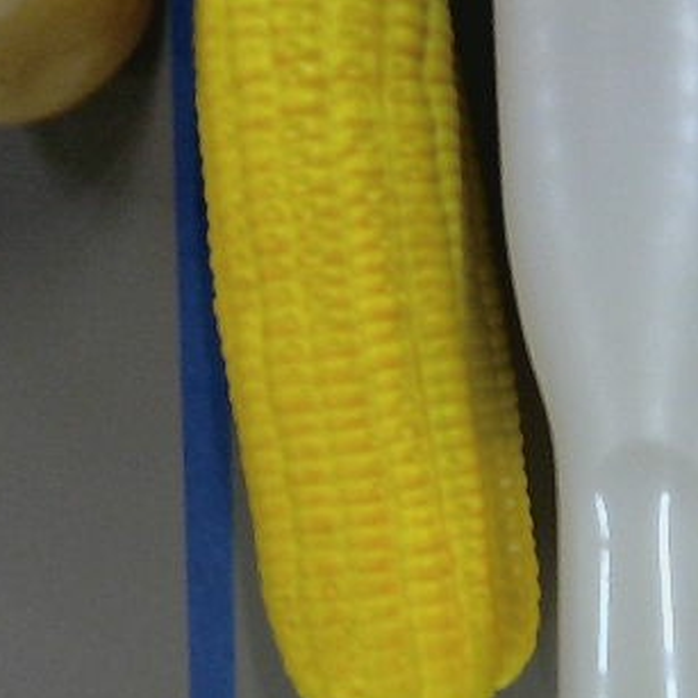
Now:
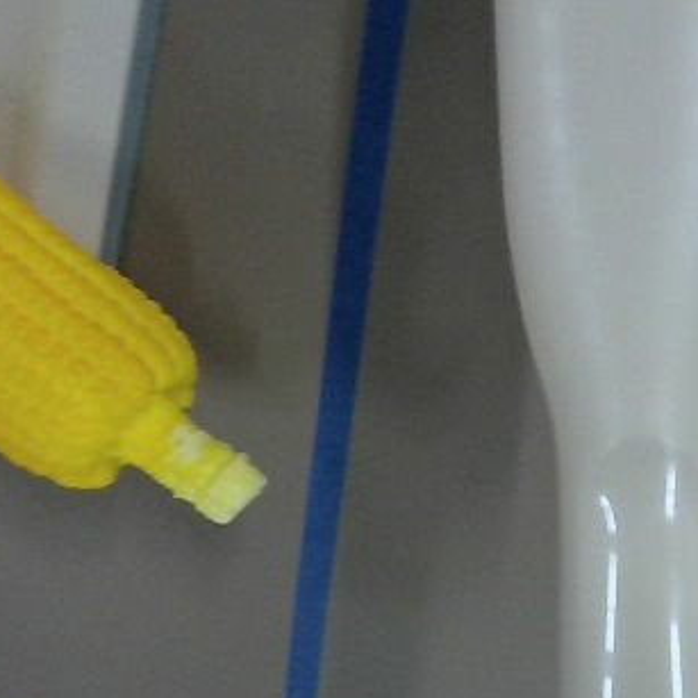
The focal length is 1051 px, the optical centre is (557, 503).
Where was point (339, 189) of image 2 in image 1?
[176, 221]
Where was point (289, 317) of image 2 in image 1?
[133, 398]
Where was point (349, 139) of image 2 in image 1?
[179, 155]
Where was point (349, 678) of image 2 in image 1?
out of view
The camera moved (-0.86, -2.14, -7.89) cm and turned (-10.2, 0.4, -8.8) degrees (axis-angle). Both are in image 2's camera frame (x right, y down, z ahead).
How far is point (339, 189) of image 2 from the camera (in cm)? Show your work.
Same point in image 1: (176, 221)
Lens distortion: small
Without the rotation = (176, 221) rotated by (10.2, -0.4, 8.8) degrees = (206, -54)
Disparity in y = -54 - 189 = -243 px
Pixels from centre = -54 - 503 = -557 px
Depth = (focal length · move down - pixels from centre · move ahead) / disparity = (1051 · (-2.14) - (-557) · (-7.89)) / (-243) = (-2249.14 - 4394.73) / (-243) = -6643.87 / (-243) = 27.3 cm
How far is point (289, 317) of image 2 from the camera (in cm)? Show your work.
Same point in image 1: (133, 398)
Lens distortion: small
Without the rotation = (133, 398) rotated by (10.2, -0.4, 8.8) degrees = (144, 135)
Disparity in y = 135 - 317 = -182 px
Pixels from centre = 135 - 503 = -368 px
Depth = (focal length · move down - pixels from centre · move ahead) / disparity = (1051 · (-2.14) - (-368) · (-7.89)) / (-182) = (-2249.14 - 2903.52) / (-182) = -5152.66 / (-182) = 28.3 cm
